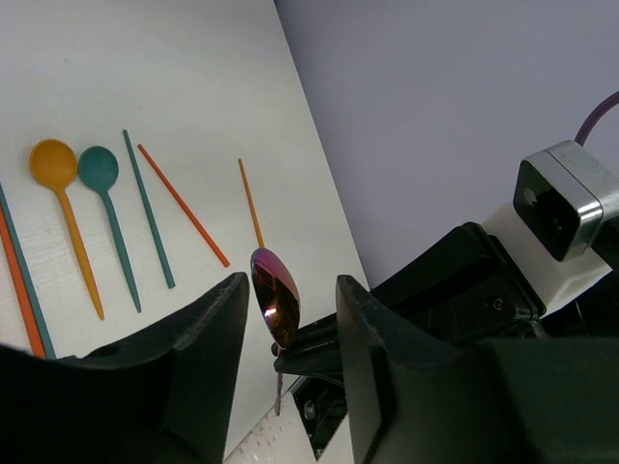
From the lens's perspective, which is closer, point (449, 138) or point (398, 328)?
point (398, 328)

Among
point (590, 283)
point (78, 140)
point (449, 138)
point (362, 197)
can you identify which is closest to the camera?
point (590, 283)

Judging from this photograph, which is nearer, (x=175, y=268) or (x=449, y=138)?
(x=175, y=268)

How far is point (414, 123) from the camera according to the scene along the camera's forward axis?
74.3cm

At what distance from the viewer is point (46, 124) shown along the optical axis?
14.17 inches

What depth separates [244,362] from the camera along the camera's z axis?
1.647 ft

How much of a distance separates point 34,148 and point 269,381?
0.394 metres

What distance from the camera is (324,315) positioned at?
2.223 ft

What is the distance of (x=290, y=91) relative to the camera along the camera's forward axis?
0.741 m

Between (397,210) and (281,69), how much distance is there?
371mm

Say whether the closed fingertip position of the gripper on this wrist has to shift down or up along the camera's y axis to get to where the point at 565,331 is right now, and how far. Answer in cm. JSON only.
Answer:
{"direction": "down", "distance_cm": 3.8}

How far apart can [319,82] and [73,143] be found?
1.854 feet

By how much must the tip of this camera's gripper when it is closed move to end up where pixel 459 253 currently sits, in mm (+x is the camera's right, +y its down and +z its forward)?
(83, -9, 40)

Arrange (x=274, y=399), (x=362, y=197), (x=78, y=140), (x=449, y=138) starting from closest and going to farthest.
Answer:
(x=78, y=140) → (x=274, y=399) → (x=449, y=138) → (x=362, y=197)

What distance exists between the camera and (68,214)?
0.355m

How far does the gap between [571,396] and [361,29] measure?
0.833 metres

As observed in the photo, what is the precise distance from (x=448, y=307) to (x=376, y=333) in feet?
0.371

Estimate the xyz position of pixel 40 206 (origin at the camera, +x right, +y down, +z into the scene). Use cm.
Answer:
(-24.2, -2.9, 34.1)

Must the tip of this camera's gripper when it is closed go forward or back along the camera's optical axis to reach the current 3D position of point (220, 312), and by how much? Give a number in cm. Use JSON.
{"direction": "back", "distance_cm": 4.3}

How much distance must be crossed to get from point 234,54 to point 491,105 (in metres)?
0.457

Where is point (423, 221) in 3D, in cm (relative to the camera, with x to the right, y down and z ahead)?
(24.6, -3.3, 79.3)

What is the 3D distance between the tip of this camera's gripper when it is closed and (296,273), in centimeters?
48.7

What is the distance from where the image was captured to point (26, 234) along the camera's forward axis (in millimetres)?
328

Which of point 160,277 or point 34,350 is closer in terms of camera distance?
point 34,350

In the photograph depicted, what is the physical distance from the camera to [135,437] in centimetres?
6.1

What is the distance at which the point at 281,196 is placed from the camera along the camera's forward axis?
0.645 meters

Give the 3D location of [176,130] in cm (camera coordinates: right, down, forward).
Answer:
(-16.8, -13.9, 48.8)
